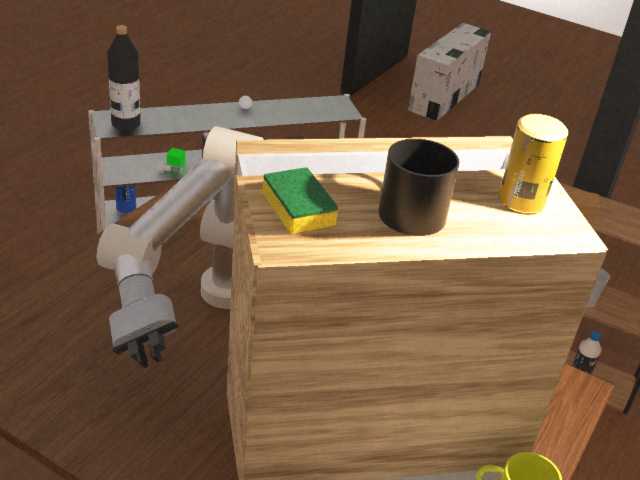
How much distance separates the camera from the mug near (415, 192)? No need to be exact.
Answer: Around 1.1 m
How far away from the viewer does the can near (532, 163) sit? No need to be exact.
Answer: Around 1.1 m
Work out whether the spot at pixel (254, 94) or the sponge near (299, 200) is the more distant one.
Answer: The spot at pixel (254, 94)
Distance of the spot at pixel (409, 465) from the lens? No need to be exact.
Answer: Around 1.3 m
Based on this photo, what's the distance between the spot at pixel (284, 471) and the sponge near (299, 200)? No need to be exact.
Answer: Around 0.4 m
How far is the mug near (415, 192) from the spot at pixel (369, 166)? No need to be exact.
Answer: Around 0.3 m
how far is the spot at pixel (447, 462) from the can near (532, 163) in real life
No need to be exact.
Answer: Around 0.5 m
